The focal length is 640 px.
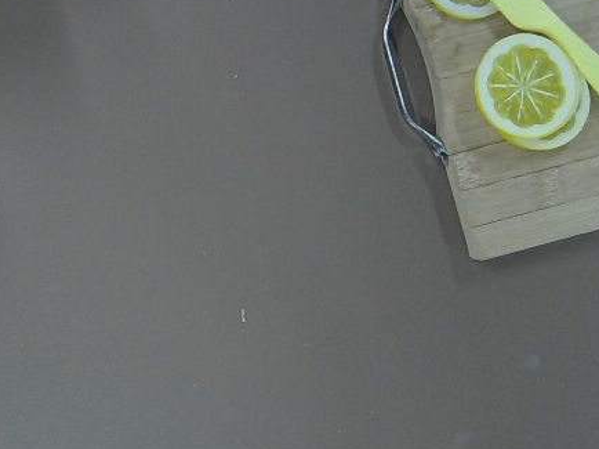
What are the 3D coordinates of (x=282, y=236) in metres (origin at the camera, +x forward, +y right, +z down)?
(0.391, -0.011, 0.007)

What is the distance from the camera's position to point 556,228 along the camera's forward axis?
388 millimetres

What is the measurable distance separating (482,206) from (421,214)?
35 mm

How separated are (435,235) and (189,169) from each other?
155mm

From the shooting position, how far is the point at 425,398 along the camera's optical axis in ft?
1.296

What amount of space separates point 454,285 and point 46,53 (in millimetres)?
286

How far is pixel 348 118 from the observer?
394 millimetres

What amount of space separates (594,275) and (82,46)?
34.2 centimetres

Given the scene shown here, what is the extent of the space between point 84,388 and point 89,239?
0.293 feet

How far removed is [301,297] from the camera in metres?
0.391

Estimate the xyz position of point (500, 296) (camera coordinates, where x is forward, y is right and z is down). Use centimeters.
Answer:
(39.8, 12.1, 4.3)

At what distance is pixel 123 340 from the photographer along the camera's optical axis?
38.3 cm

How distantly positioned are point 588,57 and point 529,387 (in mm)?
199

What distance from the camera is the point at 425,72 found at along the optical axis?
15.61 inches

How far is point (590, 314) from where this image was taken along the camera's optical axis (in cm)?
40.2

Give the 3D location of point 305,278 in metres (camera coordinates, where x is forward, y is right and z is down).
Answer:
(0.391, 0.004, 0.033)

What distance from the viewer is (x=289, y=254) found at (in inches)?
15.38

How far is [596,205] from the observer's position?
39.0cm
